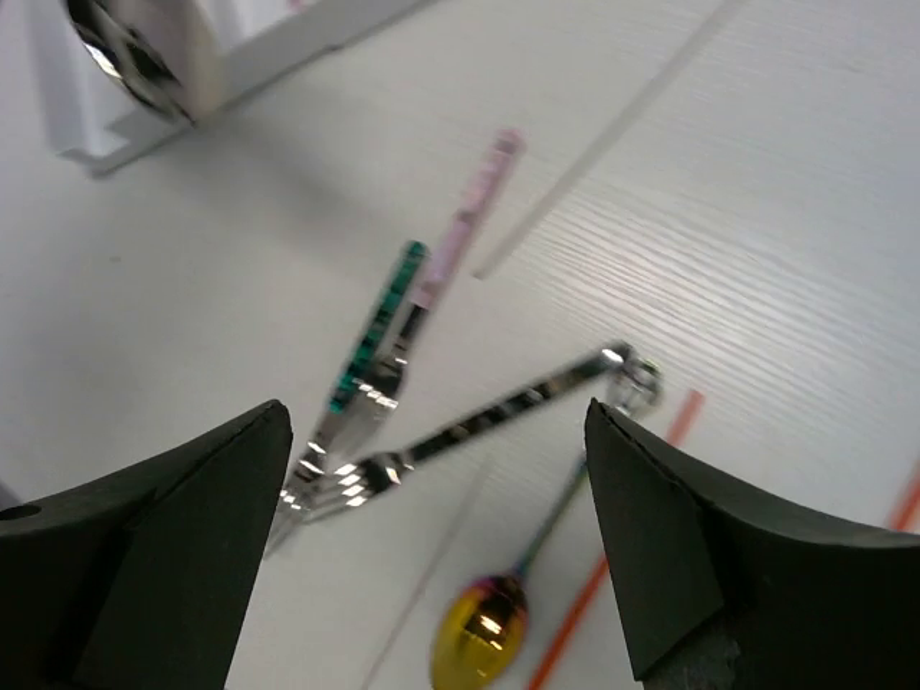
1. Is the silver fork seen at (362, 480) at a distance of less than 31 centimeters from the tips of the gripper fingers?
yes
